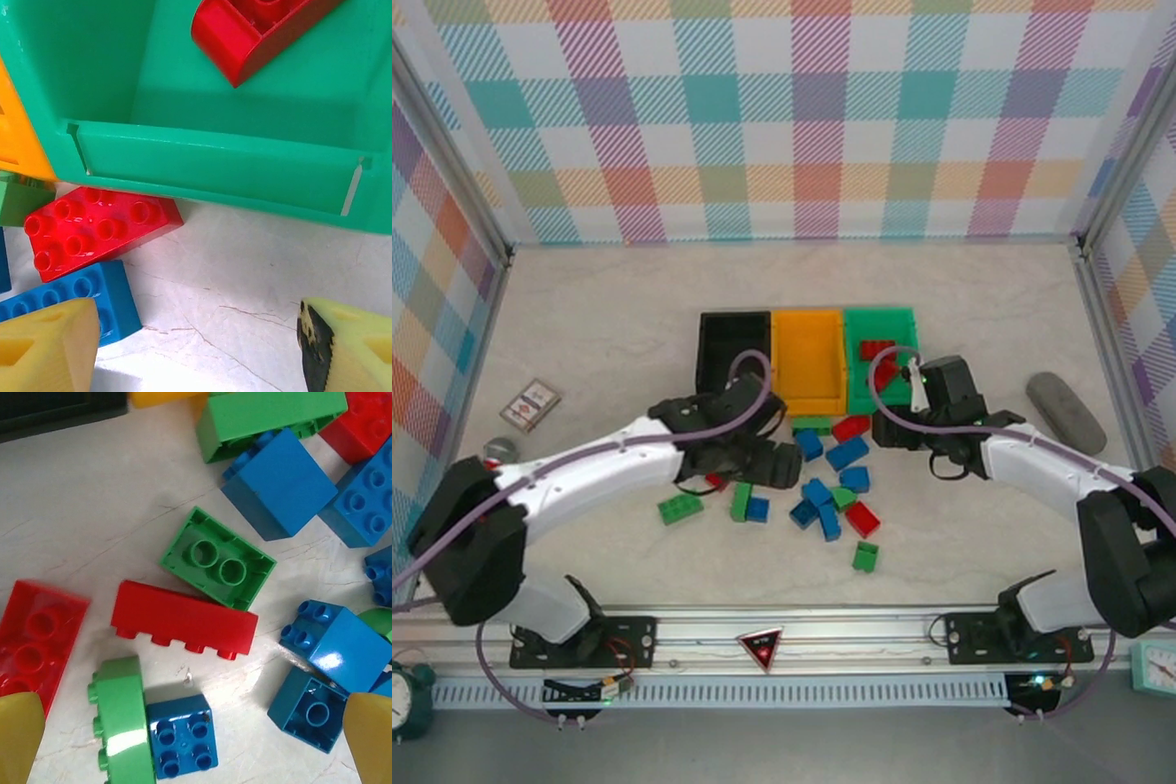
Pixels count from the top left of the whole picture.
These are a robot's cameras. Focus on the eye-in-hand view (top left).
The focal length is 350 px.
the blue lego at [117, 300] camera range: 14.4 cm
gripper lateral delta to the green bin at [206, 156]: right: 0.3 cm
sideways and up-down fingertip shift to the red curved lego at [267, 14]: right: 2.7 cm / up: 7.2 cm
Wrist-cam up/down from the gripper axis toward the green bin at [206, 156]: up
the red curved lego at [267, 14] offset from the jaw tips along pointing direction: 8.0 cm
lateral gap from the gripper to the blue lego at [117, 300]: left: 3.2 cm
